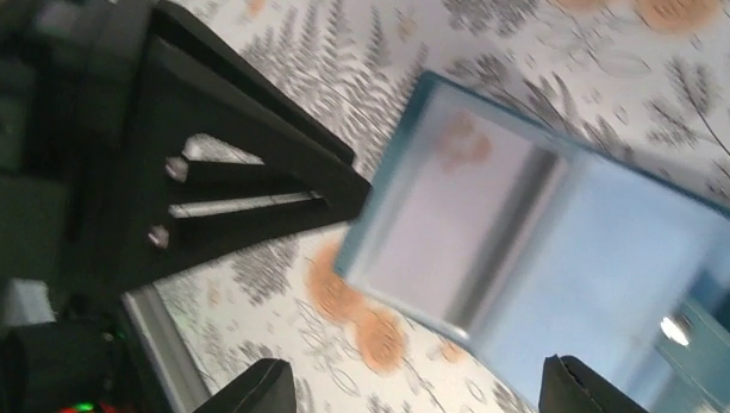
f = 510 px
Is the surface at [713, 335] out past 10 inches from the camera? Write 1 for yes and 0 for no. 0
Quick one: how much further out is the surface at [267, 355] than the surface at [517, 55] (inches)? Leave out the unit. 3.1
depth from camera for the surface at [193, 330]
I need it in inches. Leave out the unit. 13.7
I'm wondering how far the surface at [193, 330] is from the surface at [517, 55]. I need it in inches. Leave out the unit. 10.4
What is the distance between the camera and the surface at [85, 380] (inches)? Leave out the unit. 13.8
